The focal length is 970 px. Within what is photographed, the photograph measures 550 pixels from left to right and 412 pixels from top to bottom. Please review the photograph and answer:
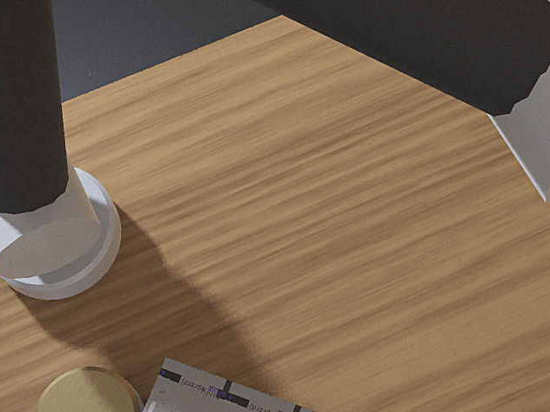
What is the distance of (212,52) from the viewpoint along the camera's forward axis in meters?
0.917

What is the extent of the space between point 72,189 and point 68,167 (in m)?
0.024

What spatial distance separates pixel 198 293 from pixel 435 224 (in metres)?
0.213

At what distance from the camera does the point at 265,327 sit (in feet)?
2.678

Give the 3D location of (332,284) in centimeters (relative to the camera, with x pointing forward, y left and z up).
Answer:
(82.7, -4.9, -6.7)

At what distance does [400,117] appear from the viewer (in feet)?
2.891

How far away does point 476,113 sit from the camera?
0.878 m

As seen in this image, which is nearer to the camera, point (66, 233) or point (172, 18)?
point (66, 233)

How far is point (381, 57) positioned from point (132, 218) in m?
0.442

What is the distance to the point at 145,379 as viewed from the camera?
0.806 m

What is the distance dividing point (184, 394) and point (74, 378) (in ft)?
0.320

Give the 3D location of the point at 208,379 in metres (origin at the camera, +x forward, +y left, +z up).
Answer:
(0.740, 0.051, -0.132)

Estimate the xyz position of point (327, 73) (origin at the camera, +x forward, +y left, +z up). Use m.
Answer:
(0.902, -0.049, 0.123)

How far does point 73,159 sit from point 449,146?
33.9 cm

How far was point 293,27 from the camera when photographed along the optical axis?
0.922 m

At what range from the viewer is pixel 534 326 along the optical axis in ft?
2.637

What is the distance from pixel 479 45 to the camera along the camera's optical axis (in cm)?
44.5

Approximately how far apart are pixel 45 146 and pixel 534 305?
42.1 cm

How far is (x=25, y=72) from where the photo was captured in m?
0.572
